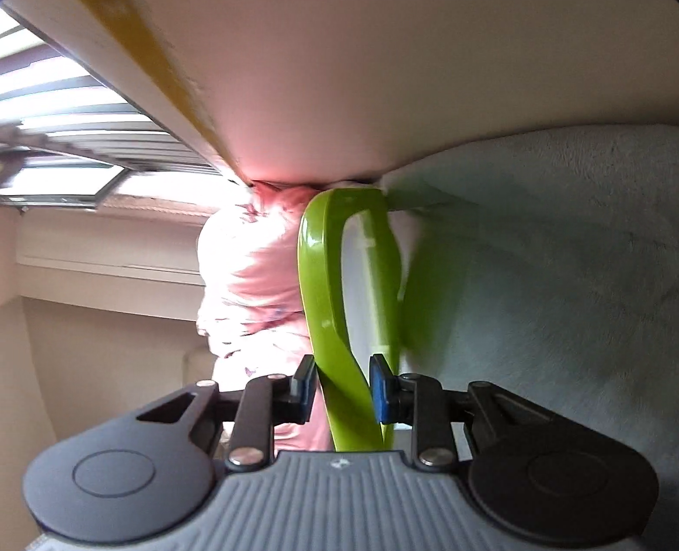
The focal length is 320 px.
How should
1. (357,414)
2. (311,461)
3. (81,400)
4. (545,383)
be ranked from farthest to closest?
(81,400), (545,383), (357,414), (311,461)

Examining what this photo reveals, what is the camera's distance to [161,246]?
161.9cm

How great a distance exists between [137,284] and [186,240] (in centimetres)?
42.4

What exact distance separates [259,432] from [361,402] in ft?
0.238

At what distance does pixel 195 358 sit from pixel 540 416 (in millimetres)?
2238

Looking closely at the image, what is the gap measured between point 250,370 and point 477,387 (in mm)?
822

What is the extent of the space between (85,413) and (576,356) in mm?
2930

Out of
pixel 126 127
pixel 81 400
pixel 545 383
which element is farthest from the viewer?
pixel 81 400

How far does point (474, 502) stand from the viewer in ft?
0.138

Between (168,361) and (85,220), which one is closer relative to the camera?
(85,220)

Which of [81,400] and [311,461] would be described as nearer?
[311,461]

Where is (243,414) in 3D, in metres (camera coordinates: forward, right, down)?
(0.073, -0.024, 0.034)

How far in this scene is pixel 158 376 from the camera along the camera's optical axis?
1.970 meters

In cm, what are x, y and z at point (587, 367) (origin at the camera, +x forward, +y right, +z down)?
(16.7, 17.0, 6.1)

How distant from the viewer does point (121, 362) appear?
74.16 inches

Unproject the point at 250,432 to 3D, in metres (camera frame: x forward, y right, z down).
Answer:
(0.065, -0.020, 0.035)

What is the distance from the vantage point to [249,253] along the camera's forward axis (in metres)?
0.733

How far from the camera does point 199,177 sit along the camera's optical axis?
126.1 centimetres

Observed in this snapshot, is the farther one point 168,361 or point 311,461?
point 168,361

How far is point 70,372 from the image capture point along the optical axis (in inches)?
69.12

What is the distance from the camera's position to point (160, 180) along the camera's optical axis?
120.8 cm

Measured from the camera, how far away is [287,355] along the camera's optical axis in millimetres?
848

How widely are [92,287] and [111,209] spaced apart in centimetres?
73.2
